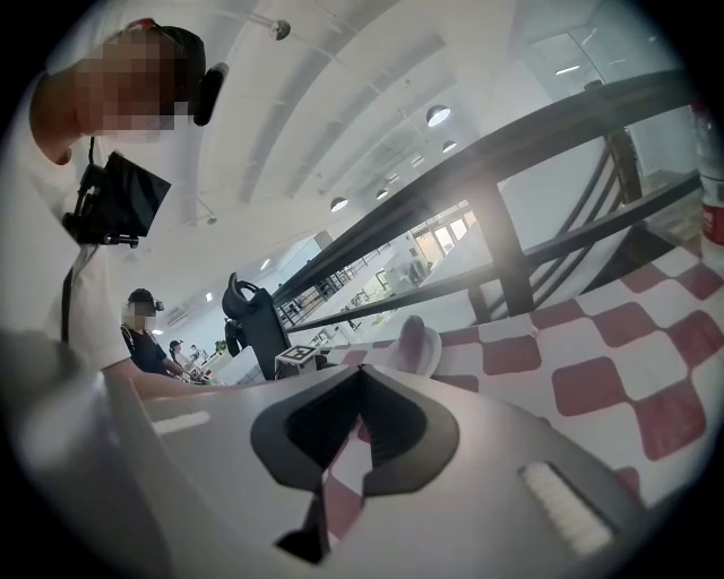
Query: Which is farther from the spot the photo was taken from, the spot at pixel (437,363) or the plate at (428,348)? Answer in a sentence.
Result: Of the spot at pixel (437,363) and the plate at (428,348), the one sitting further away is the plate at (428,348).
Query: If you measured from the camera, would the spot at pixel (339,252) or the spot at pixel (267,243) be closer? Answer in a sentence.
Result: Of the spot at pixel (339,252) and the spot at pixel (267,243), nearest the camera position is the spot at pixel (339,252).
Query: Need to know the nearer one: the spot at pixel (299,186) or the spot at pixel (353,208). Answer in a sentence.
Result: Comparing how far the spot at pixel (299,186) and the spot at pixel (353,208) are from the camera, the nearer is the spot at pixel (299,186).
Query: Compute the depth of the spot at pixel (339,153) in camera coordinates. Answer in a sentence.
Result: The distance between the lens and the spot at pixel (339,153) is 4.0 m.
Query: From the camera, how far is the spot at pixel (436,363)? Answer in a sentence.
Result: The distance from the camera to the spot at pixel (436,363) is 0.3 m.
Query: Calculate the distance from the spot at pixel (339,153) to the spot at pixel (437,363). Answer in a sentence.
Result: Measured point to point, the spot at pixel (339,153) and the spot at pixel (437,363) are 5.4 m apart.
